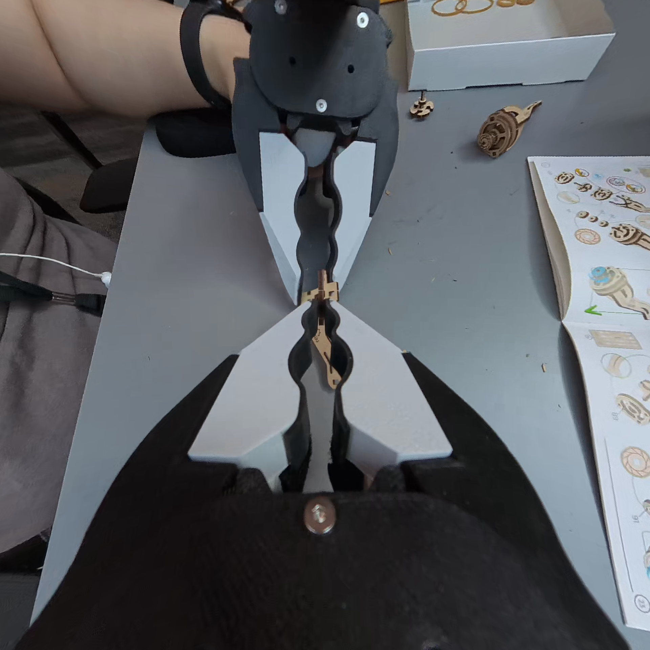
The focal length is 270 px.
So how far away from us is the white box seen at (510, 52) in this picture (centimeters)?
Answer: 24.8 centimeters
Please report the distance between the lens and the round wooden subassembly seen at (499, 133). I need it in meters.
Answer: 0.223 meters
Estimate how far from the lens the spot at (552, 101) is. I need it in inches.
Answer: 10.1 inches
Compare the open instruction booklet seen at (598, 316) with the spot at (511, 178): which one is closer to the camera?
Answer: the open instruction booklet seen at (598, 316)
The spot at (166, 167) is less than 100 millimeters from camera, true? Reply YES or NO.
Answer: NO
